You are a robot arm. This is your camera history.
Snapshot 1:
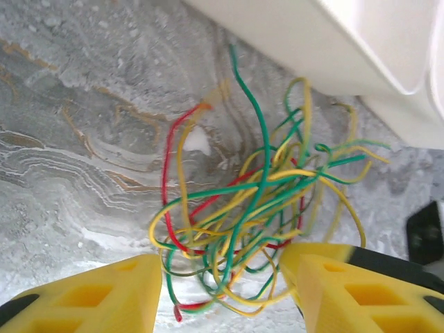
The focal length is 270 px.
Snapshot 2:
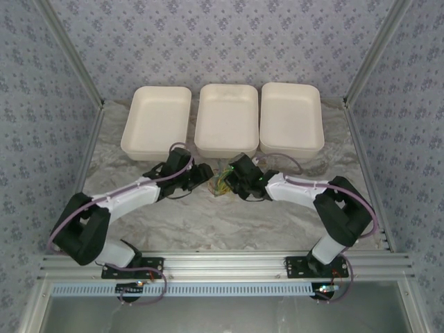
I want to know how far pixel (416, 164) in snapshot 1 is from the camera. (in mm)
481 millimetres
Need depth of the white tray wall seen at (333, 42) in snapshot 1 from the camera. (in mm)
158 millimetres
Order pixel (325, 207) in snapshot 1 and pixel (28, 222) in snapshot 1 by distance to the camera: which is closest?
Pixel (28, 222) in snapshot 1
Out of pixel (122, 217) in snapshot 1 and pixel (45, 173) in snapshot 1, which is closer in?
Pixel (45, 173) in snapshot 1
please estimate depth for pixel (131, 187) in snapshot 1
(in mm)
153 millimetres
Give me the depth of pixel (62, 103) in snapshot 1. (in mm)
128 millimetres
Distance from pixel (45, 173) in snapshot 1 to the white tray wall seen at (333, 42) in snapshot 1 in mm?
169 millimetres
